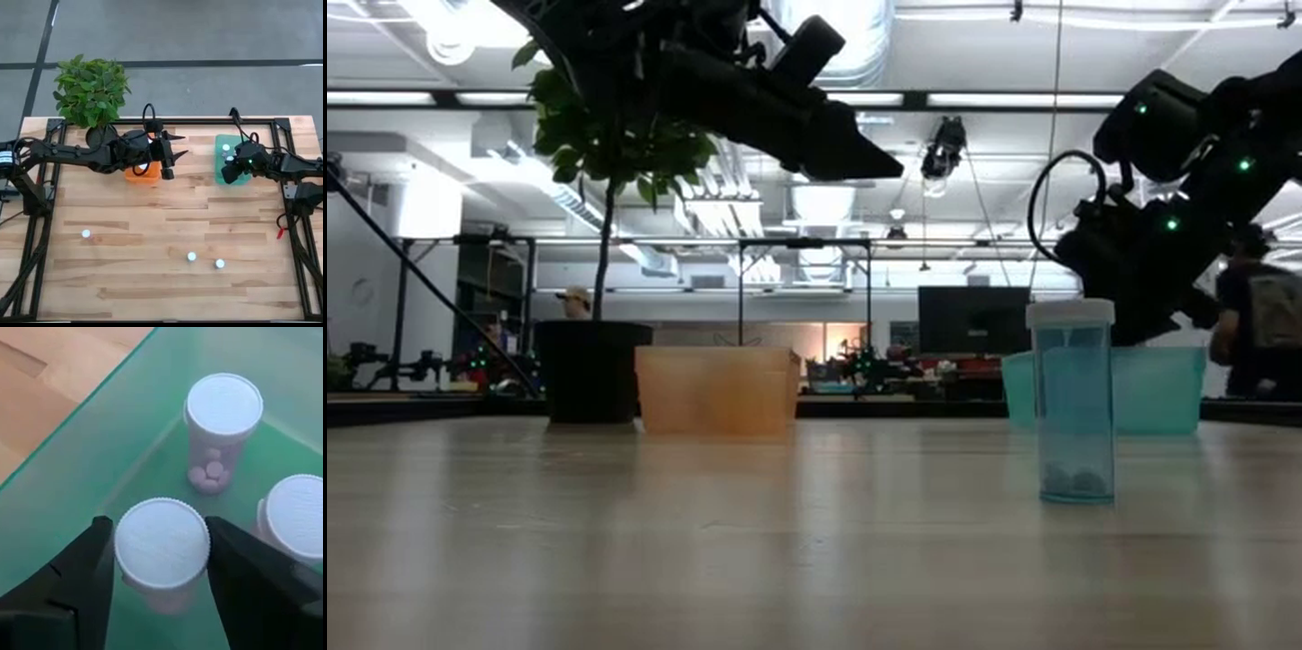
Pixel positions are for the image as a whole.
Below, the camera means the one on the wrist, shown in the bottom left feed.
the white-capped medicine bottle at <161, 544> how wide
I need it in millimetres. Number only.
26
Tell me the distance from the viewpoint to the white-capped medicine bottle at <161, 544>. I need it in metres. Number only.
0.10
